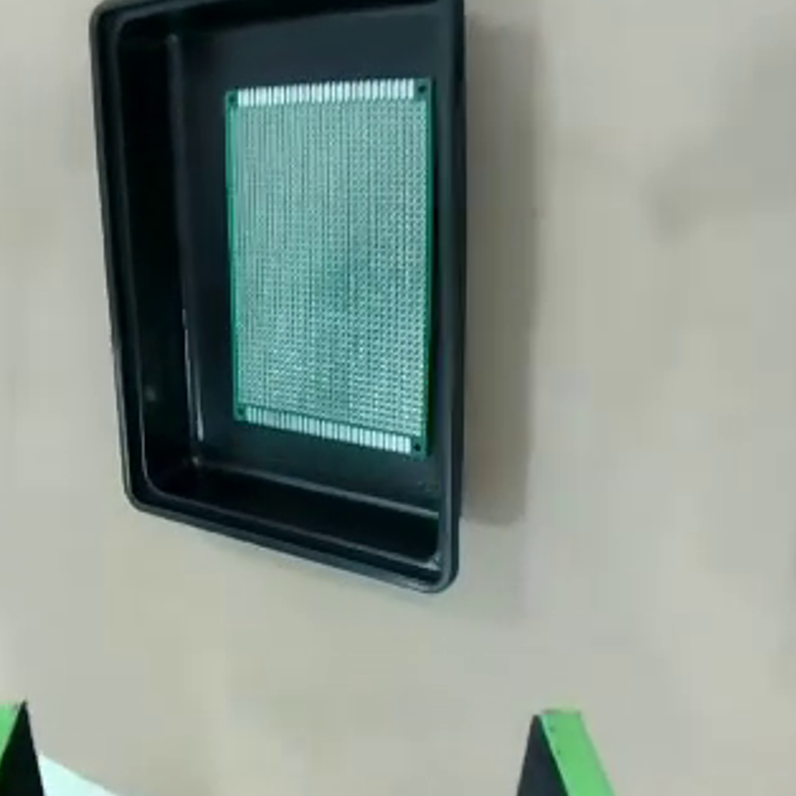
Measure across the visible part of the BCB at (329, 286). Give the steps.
Physical size ≈ 11.9 cm
Opposite edges: (329, 82), (329, 439)
Size in the image = 439 - 82 = 357 px
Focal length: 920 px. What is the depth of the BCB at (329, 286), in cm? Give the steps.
Distance = focal length · physical size / size in the image = 920 · 11.9 / 357 = 30.7 cm
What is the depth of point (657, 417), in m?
0.241
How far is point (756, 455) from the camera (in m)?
0.227
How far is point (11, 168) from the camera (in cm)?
37.1
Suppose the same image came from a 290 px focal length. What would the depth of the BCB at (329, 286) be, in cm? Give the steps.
Distance = focal length · physical size / size in the image = 290 · 11.9 / 357 = 9.7 cm
